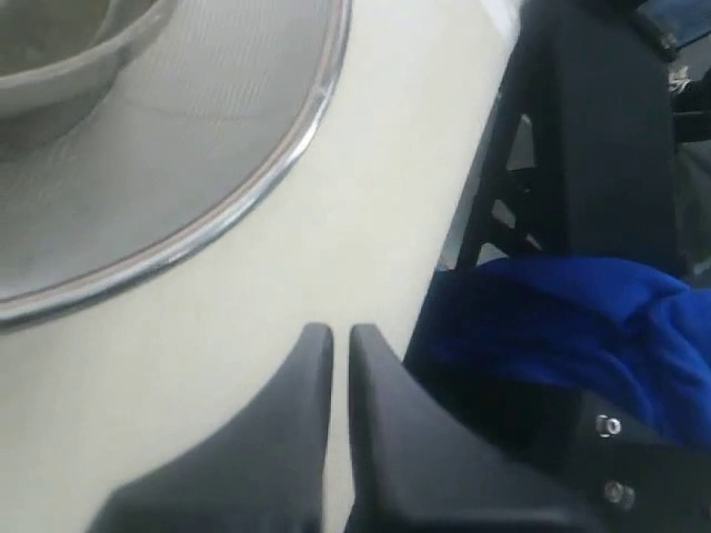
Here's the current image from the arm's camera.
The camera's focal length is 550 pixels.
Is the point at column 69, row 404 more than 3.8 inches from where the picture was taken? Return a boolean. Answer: True
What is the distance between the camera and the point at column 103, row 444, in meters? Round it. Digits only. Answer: 0.17
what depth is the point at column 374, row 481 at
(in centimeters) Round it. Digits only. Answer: 7
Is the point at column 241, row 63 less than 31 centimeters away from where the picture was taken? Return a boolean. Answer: True
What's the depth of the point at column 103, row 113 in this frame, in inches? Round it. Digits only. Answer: 7
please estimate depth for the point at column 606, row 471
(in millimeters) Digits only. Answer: 210
